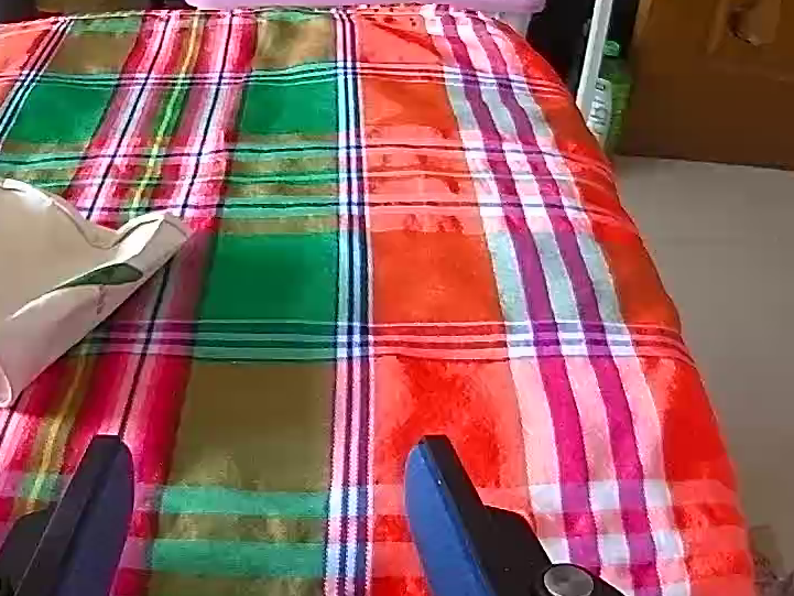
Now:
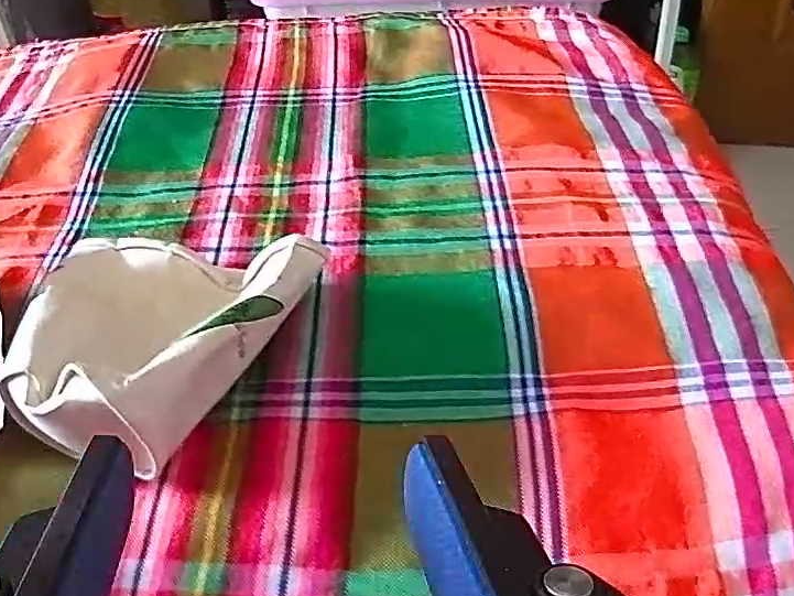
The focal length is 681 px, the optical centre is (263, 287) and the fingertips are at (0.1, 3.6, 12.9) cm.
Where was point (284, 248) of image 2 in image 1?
[154, 220]
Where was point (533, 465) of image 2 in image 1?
[349, 403]
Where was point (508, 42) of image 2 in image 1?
[393, 35]
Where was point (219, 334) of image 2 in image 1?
[86, 291]
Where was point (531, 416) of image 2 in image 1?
[353, 360]
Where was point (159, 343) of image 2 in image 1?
[31, 290]
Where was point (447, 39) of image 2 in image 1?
[334, 30]
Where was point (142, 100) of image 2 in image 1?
[46, 80]
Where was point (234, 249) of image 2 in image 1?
[105, 209]
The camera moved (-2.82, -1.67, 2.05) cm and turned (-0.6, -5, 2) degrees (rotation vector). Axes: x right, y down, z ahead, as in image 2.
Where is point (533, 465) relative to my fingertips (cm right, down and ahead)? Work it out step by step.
In image 1: (349, 403)
Lens distortion: too large to triangulate
Depth ≈ 15.9 cm
Right of the camera ≈ 6.9 cm
Down from the camera ≈ 4.5 cm
Offset = (right, down, depth) − fingertips = (6.9, 4.5, 15.9) − (0.1, 3.6, 12.9) = (6.8, 0.9, 3.0) cm
Between the fingers? no
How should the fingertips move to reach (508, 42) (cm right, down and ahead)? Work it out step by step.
In image 1: (393, 35)
Lens distortion: too large to triangulate
Depth ≈ 29.4 cm
Right of the camera ≈ 11.7 cm
Down from the camera ≈ -11.7 cm
Offset = (right, down, depth) − fingertips = (11.7, -11.7, 29.4) − (0.1, 3.6, 12.9) = (11.6, -15.3, 16.5) cm
Between the fingers? no
